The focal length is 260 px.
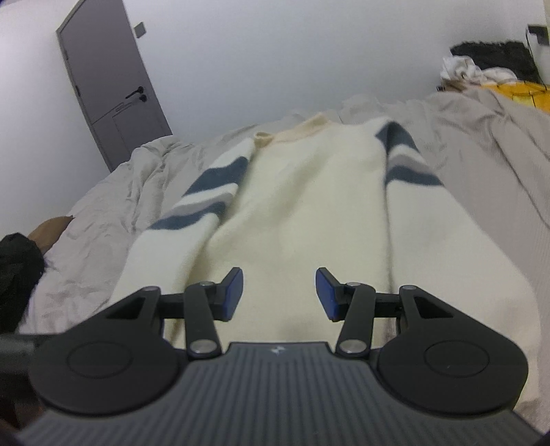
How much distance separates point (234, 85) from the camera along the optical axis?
3.685ft

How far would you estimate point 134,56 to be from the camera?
3.561 ft

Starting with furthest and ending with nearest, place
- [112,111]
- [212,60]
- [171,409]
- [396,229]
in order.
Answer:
[112,111], [212,60], [396,229], [171,409]

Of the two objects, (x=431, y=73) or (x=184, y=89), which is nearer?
(x=431, y=73)

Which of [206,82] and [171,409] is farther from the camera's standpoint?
[206,82]

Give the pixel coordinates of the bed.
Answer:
(481, 144)

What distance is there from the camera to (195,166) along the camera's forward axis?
71.1cm

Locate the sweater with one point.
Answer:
(309, 213)

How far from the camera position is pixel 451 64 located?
73.0cm

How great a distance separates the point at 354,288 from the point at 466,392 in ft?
0.197

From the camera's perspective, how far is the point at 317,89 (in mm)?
1053

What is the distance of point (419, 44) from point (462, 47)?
20.5 centimetres

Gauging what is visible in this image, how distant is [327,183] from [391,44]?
91.8 centimetres

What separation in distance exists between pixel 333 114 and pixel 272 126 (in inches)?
7.51

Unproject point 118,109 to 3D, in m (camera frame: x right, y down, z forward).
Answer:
(-1.111, -0.746, 1.352)

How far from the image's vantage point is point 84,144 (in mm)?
1518

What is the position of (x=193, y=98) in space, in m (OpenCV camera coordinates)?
(-0.482, -0.652, 1.206)

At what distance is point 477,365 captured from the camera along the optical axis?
3.7 centimetres

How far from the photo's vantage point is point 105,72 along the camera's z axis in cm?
117.4
